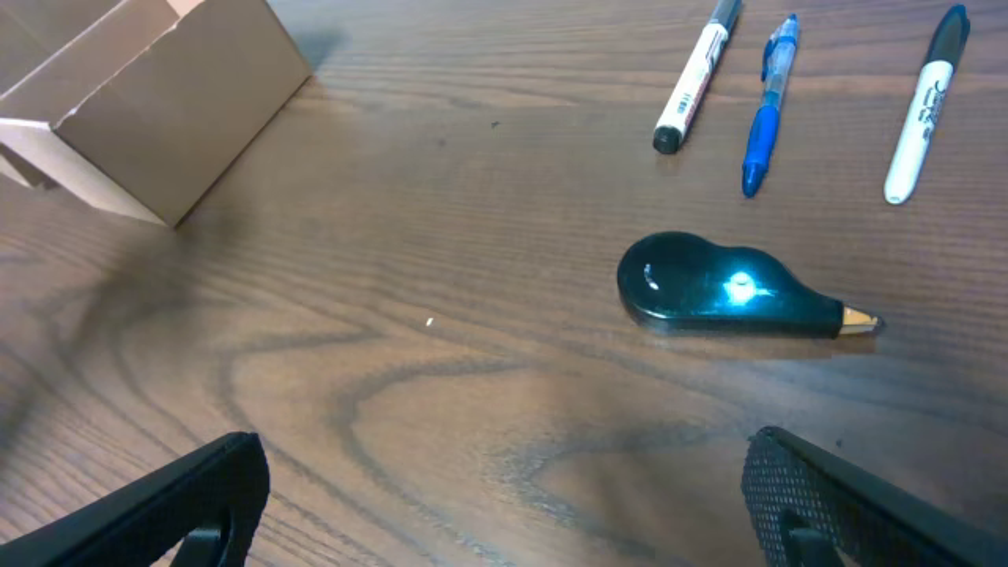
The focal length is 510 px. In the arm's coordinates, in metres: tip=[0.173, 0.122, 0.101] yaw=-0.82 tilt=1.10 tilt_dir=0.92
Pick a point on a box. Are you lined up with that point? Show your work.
Box: at (137, 111)
Where the gripper would land if lowered straight down: (601, 563)
Gap right in the image ≈ -0.274 m
Gap up in the image ≈ 0.276 m
Image right, in the arm's axes = (cos(yaw), sin(yaw)) = (cos(-0.82), sin(-0.82)) = (0.682, -0.731)
Image up, in the arm's axes = (-sin(yaw), cos(yaw)) = (0.731, 0.682)
Move = gap right × image right + gap up × image up = -0.274 × (0.682, -0.731) + 0.276 × (0.731, 0.682) = (0.015, 0.389) m
New position = tip + move = (0.173, 0.122) + (0.015, 0.389) = (0.188, 0.511) m
Distance to move = √(0.015² + 0.389²) = 0.389 m
Lined up (within 0.02 m)? 0.389 ≥ 0.02, so no
